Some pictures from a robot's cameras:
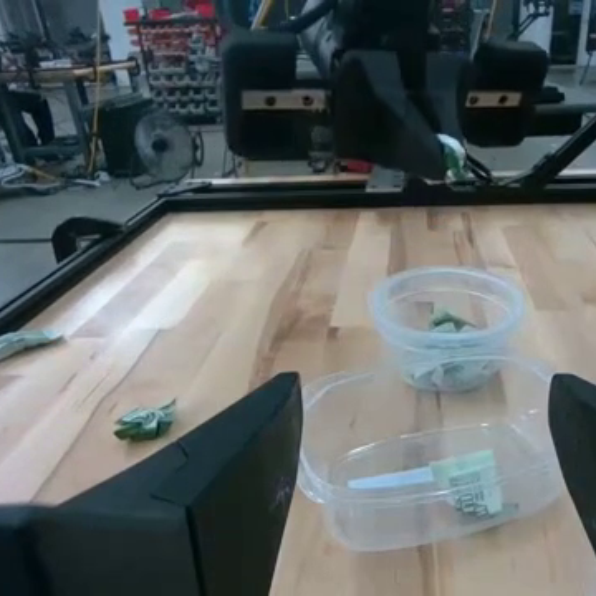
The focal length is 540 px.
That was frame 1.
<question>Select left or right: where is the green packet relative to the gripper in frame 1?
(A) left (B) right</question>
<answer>(B)</answer>
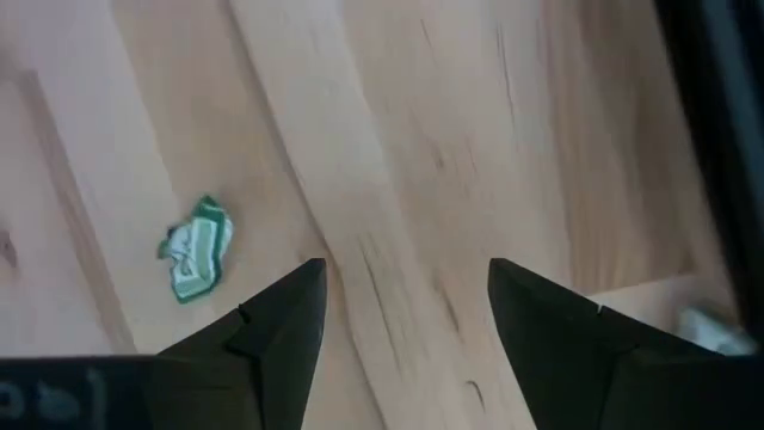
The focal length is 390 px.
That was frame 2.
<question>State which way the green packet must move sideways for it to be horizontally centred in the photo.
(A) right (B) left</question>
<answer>(A)</answer>
